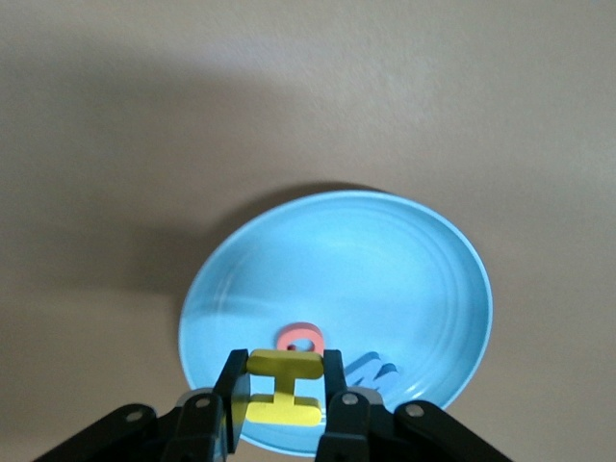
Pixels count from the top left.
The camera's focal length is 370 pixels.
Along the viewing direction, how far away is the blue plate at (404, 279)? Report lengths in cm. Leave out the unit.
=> 24.7
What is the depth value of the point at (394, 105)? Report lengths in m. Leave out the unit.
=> 0.210
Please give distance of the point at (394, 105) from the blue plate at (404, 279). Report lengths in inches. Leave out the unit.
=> 4.4
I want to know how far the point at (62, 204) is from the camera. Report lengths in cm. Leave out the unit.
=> 20.7
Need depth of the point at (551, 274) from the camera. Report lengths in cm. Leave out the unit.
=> 26.4
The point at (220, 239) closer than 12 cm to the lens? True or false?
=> False
